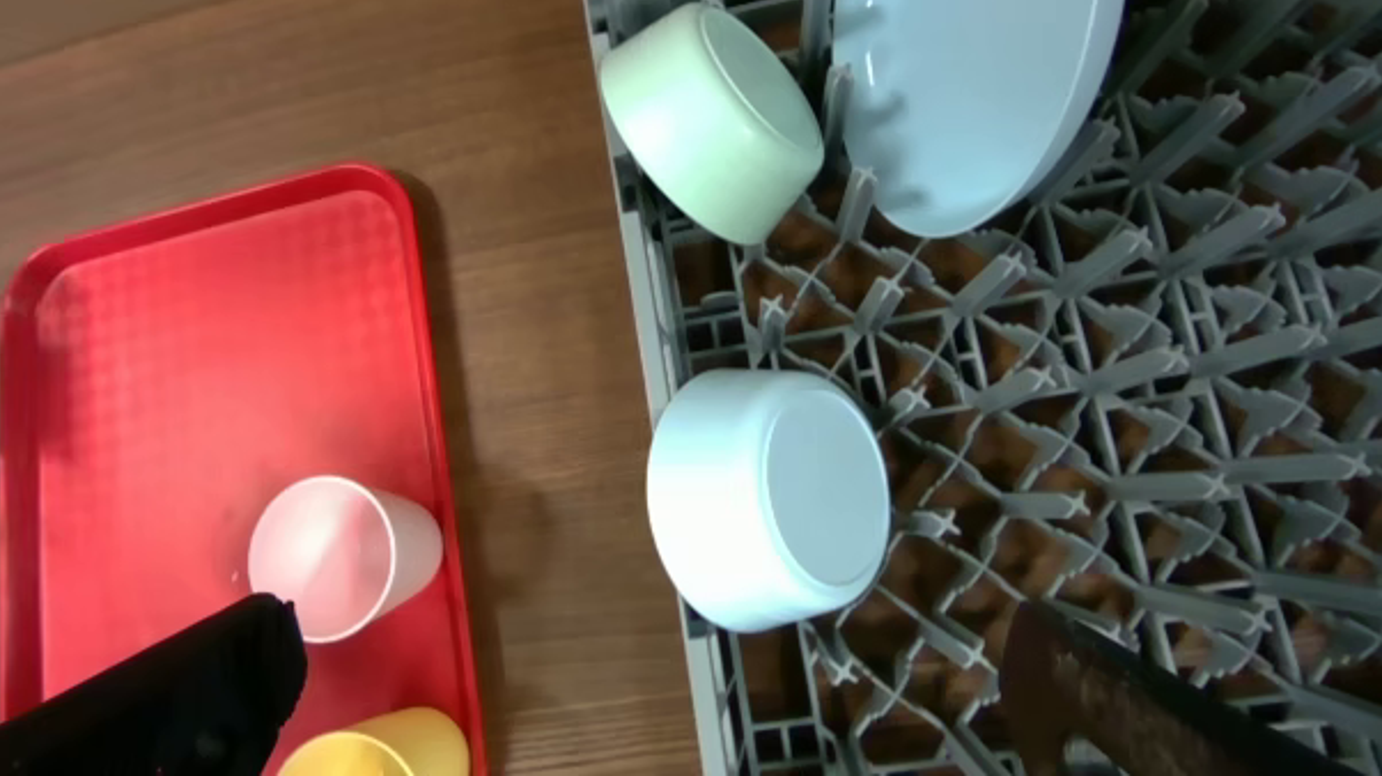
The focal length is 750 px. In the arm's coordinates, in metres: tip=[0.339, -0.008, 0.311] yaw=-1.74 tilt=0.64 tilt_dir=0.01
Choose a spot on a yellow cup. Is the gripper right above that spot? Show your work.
Yellow cup: at (409, 742)
Spot straight below the gripper: (712, 552)
Error right in the image ≈ -0.150 m
Error up in the image ≈ -0.097 m
Image right, in the arm's axes = (cos(yaw), sin(yaw)) = (cos(-1.74), sin(-1.74)) = (-0.168, -0.986)
Image up, in the arm's axes = (-sin(yaw), cos(yaw)) = (0.986, -0.168)
Move = error right × image right + error up × image up = -0.150 × (-0.168, -0.986) + (-0.097) × (0.986, -0.168) = (-0.070, 0.164) m
Target = tip + move = (0.339, -0.008) + (-0.070, 0.164) = (0.269, 0.156) m
Distance to move = √((-0.070)² + 0.164²) = 0.178 m
Lined up (within 0.02 m)? 0.178 ≥ 0.02, so no
